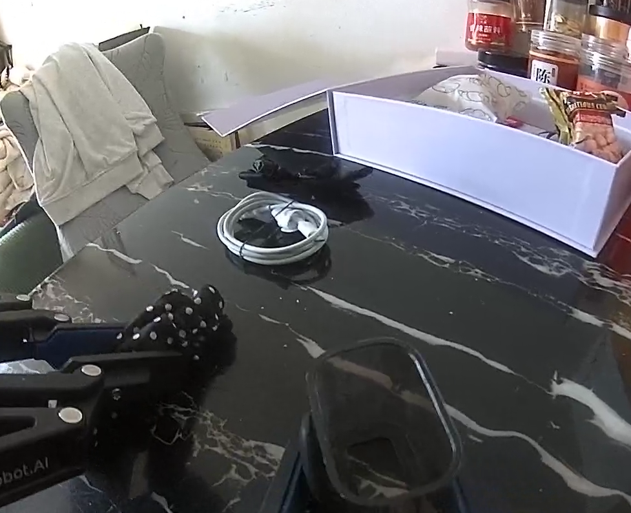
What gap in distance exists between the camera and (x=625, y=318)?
0.504ft

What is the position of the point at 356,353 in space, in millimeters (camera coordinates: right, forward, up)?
(11, 105, -26)

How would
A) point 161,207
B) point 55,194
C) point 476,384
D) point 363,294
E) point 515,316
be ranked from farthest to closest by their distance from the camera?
point 55,194 → point 161,207 → point 363,294 → point 515,316 → point 476,384

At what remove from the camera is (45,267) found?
2.627ft

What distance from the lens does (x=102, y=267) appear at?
0.844 ft

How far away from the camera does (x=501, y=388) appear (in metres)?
0.135

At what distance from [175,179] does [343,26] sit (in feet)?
1.732

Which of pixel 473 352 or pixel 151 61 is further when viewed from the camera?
pixel 151 61

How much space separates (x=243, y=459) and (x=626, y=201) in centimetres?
29.5

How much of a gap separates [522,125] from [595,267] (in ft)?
0.865

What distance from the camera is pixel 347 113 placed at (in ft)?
1.010

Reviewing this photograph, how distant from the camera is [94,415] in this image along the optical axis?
0.332 feet

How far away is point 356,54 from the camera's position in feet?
2.335

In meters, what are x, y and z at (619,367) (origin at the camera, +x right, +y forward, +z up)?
(0.133, 0.131, -0.042)

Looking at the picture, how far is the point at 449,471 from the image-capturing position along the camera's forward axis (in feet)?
0.252

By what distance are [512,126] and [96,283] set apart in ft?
1.345

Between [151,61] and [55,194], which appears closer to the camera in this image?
[55,194]

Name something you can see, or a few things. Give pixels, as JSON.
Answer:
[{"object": "small dark clear-walled container", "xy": [384, 435]}]
